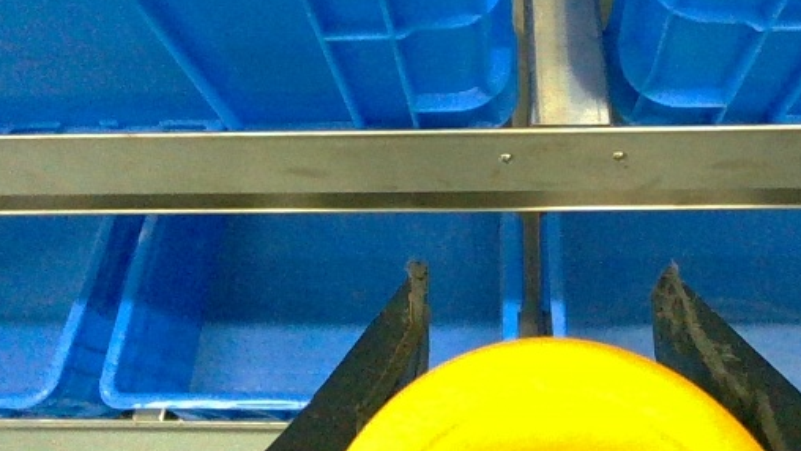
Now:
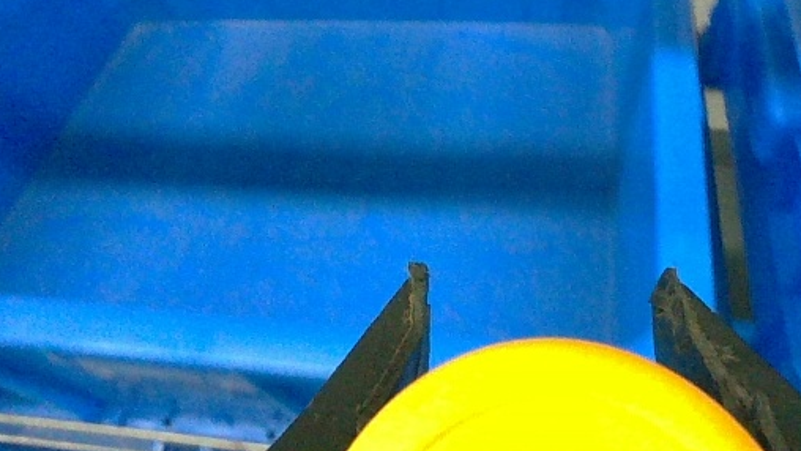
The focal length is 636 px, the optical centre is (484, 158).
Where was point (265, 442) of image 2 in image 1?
[161, 137]
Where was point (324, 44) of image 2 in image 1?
out of view
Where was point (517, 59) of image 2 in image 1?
out of view
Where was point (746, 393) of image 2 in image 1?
on the gripper
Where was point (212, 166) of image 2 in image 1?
out of view
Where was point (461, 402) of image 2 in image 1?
on the gripper
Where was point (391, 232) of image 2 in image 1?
out of view
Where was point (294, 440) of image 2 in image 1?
on the gripper
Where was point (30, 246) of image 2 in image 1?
out of view
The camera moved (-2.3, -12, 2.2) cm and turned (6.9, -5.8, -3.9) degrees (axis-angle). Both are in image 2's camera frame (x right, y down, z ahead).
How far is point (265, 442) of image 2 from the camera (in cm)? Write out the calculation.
Same point in image 1: (161, 137)
Lens distortion: small
Without the rotation = (161, 137) rotated by (-6.9, 5.8, 3.9) degrees = (237, 194)
Parallax in y = 194 - 442 = -248 px
Pixels from centre = 194 - 158 = 36 px
Depth = (focal length * move down - pixels from centre * move ahead) / parallax = (636 * (-12) - 36 * 2.2) / (-248) = (-7632 - 79.2) / (-248) = -7711.2 / (-248) = 31.1 cm
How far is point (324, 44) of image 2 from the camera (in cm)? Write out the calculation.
Same point in image 1: out of view, so can't triangulate
Estimated depth ≈ 48.2 cm
